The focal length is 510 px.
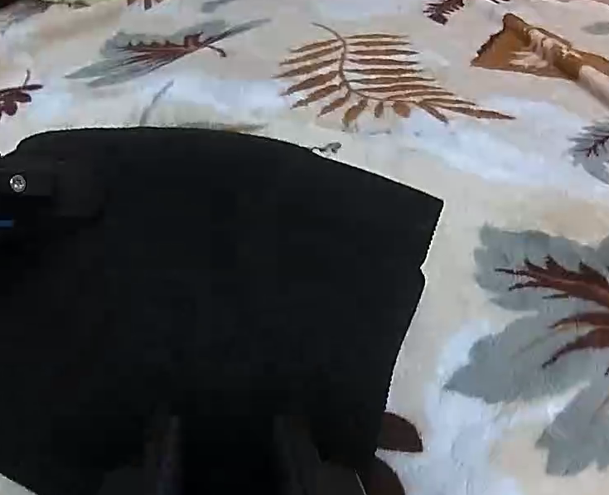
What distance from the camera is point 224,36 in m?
0.40

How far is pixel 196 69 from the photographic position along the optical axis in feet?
1.08

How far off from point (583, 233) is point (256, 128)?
183mm

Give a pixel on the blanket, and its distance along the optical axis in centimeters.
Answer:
(582, 389), 15.4 centimeters

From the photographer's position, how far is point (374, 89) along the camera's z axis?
1.032ft

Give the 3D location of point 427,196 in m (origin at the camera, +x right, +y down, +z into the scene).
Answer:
(0.057, -0.024, 0.231)

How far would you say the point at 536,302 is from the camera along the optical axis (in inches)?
7.29

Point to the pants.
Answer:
(170, 290)

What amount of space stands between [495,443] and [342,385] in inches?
2.11

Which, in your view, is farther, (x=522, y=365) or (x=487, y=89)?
(x=487, y=89)

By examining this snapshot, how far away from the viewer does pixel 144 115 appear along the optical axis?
0.950 ft

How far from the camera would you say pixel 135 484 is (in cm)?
8.1

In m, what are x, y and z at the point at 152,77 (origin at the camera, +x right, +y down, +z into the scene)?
(-0.103, -0.121, 0.332)

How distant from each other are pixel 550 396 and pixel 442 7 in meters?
0.41

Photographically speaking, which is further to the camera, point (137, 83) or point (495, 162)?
point (137, 83)

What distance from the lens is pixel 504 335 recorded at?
0.17m

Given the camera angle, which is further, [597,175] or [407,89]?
[407,89]

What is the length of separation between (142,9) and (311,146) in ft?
1.04

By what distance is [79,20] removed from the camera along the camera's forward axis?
450 mm
